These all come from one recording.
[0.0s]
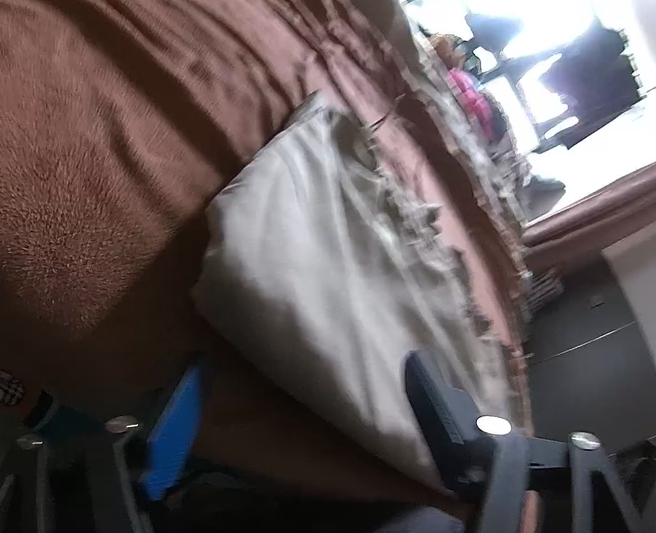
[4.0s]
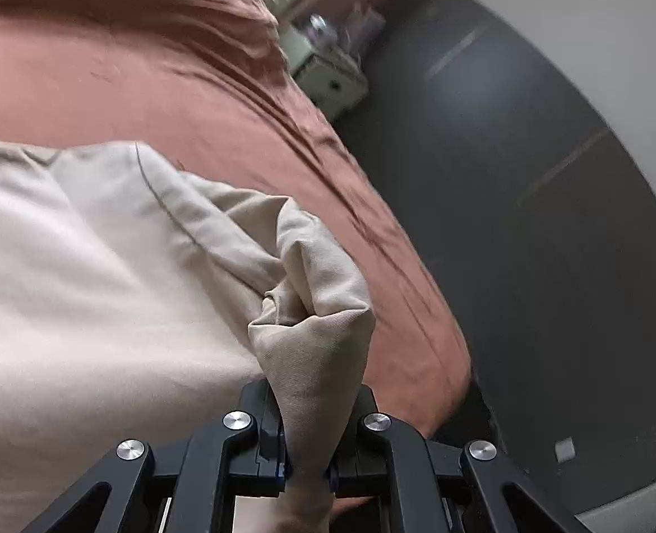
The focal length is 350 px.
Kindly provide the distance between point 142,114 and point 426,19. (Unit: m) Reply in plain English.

The distance is about 1.645m.

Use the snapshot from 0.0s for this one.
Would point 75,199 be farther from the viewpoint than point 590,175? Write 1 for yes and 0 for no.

0

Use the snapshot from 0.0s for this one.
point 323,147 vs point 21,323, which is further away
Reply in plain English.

Point 323,147, by depth.

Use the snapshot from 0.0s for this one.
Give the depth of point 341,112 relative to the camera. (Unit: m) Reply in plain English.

Depth: 0.300m.

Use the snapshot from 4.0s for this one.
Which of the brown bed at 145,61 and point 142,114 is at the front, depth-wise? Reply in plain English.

Point 142,114 sits closer.

